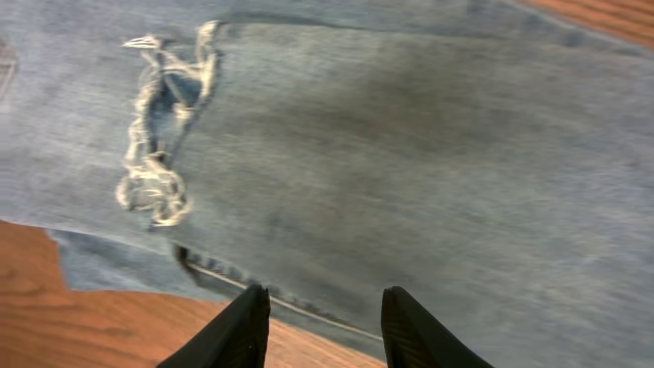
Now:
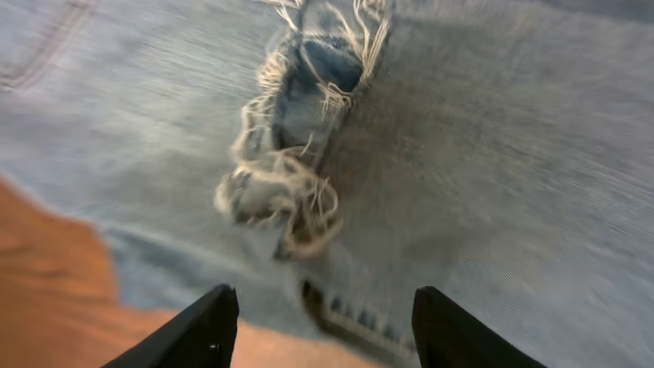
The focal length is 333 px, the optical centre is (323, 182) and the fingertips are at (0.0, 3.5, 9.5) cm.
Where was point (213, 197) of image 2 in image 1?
[115, 196]
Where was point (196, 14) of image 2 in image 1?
[91, 63]
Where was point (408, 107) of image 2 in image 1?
[234, 113]
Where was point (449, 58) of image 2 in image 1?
[264, 73]
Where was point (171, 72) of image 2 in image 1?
[81, 107]
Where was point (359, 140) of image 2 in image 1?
[199, 141]
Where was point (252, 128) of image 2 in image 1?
[140, 141]
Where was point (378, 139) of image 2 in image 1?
[212, 139]
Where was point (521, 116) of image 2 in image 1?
[312, 108]
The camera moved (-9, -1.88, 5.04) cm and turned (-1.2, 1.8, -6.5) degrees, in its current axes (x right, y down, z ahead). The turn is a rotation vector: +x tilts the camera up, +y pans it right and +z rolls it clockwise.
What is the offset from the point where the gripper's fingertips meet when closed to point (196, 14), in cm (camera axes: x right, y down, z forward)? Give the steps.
Match in image 1: (91, 63)
Lens distortion: small
With the camera's turn undone = (91, 63) rotated by (1.2, -1.8, 6.5) degrees = (89, 25)
Disparity in x = 89 - 196 = -107 px
Pixels from centre = 89 - 323 = -234 px
Depth = (focal length * move right - pixels from centre * move ahead) / disparity = (333 * (-9) - (-234) * 5.04) / (-107) = (-2997 - (-1179.36)) / (-107) = -1817.64 / (-107) = 17.0 cm
Right of the camera: about -6.6 cm
Down from the camera: about -8.7 cm
From the fingertips = (right, down, depth) - fingertips = (-6.6, -8.7, 17.0) - (0.0, 3.5, 9.5) = (-6.6, -12.2, 7.5) cm
Would closing now pinch that exact spot? no
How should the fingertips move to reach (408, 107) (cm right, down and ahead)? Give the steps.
Match in image 1: (234, 113)
Lens distortion: small
With the camera's turn undone = (234, 113) rotated by (1.2, -1.8, 6.5) degrees = (231, 95)
Disparity in x = 231 - 408 = -177 px
Pixels from centre = 231 - 323 = -92 px
Depth = (focal length * move right - pixels from centre * move ahead) / disparity = (333 * (-9) - (-92) * 5.04) / (-177) = (-2997 - (-463.68)) / (-177) = -2533.32 / (-177) = 14.3 cm
Right of the camera = (x - centre x) * depth / focal length = (408 - 323) * 14.3 / 333 = 3.7 cm
Down from the camera = (y - centre y) * depth / focal length = (107 - 182) * 14.3 / 333 = -3.2 cm
From the fingertips = (right, down, depth) - fingertips = (3.7, -3.2, 14.3) - (0.0, 3.5, 9.5) = (3.7, -6.7, 4.8) cm
Would closing now pinch that exact spot? no
